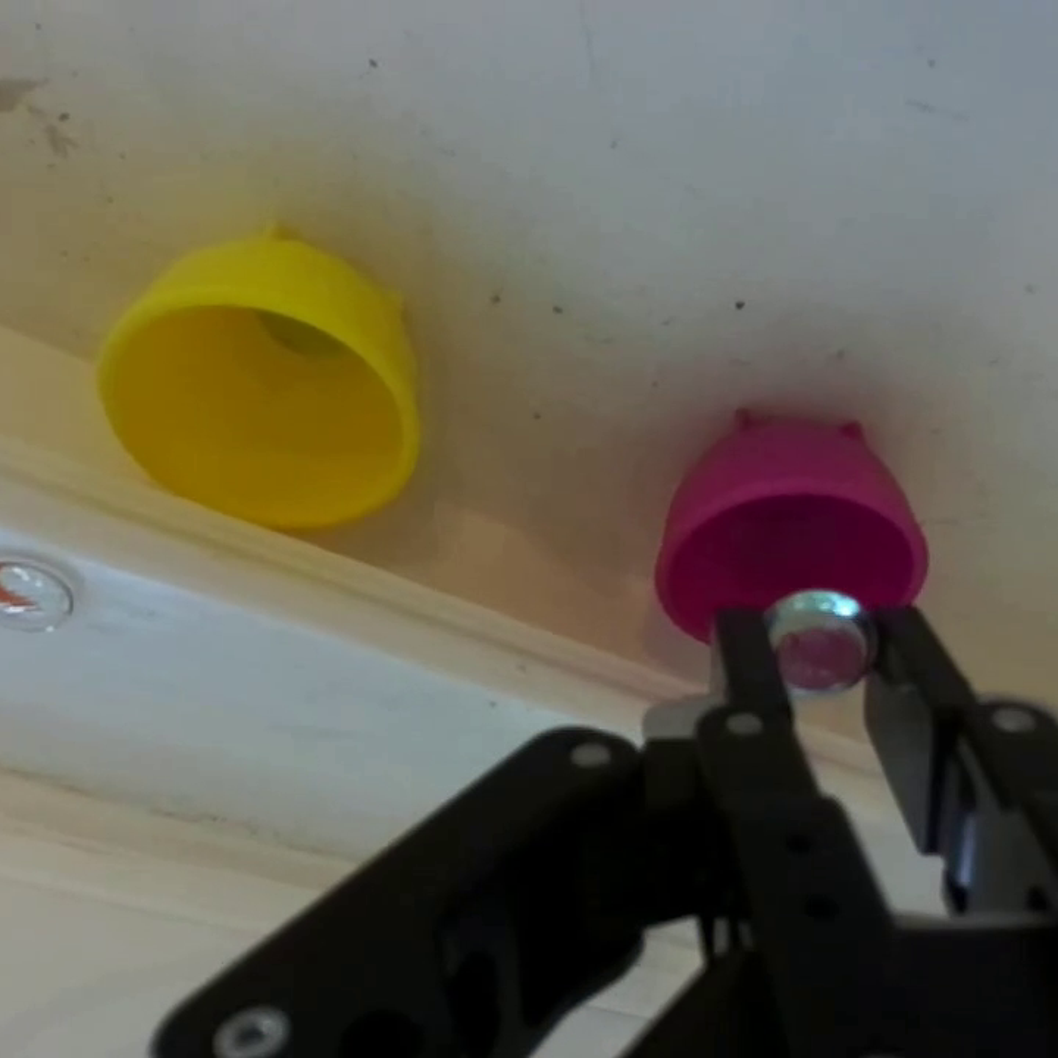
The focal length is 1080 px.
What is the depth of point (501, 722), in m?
0.21
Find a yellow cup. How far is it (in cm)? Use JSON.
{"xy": [259, 387], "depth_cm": 22.4}
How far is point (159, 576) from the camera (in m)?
0.18
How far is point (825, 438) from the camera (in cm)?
23.7
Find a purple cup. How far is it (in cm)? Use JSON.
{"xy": [791, 522], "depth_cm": 25.9}
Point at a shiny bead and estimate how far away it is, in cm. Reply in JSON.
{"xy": [822, 644], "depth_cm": 17.1}
